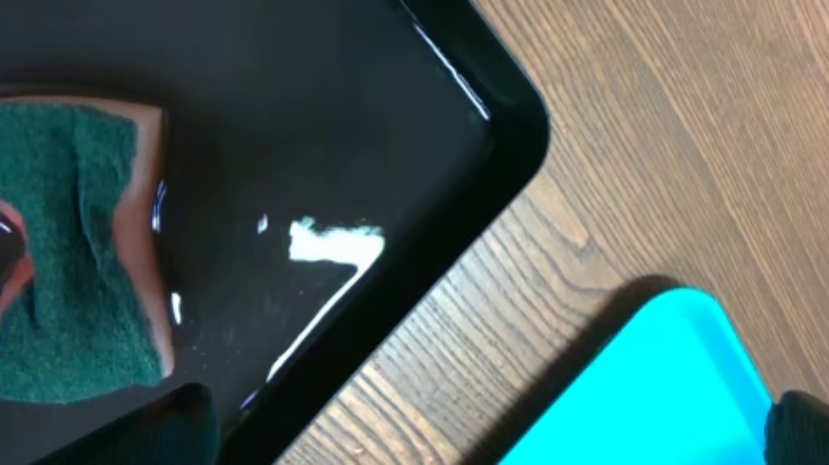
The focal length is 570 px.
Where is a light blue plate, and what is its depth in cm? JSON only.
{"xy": [637, 457], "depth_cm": 33.2}
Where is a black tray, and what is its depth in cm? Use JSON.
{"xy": [271, 13], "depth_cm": 20.9}
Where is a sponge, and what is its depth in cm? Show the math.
Location: (58, 152)
Opposite edges: (50, 97), (64, 401)
Span in the image = sqrt((64 - 50)^2 + (401 - 97)^2) = 304 px
True span ≈ 9.0 cm
Depth = focal length * true span / span in the image = 570 * 9.0 / 304 = 16.9 cm
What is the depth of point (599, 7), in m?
0.286
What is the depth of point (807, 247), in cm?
39.1
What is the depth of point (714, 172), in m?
0.339
